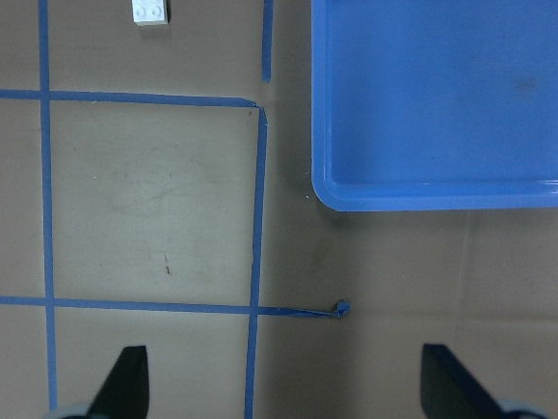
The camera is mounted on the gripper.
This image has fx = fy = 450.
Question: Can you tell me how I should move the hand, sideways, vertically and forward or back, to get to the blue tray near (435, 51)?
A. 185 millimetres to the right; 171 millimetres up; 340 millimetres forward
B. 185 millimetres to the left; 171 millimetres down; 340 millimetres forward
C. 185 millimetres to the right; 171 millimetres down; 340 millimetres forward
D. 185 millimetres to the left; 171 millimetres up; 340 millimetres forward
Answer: A. 185 millimetres to the right; 171 millimetres up; 340 millimetres forward

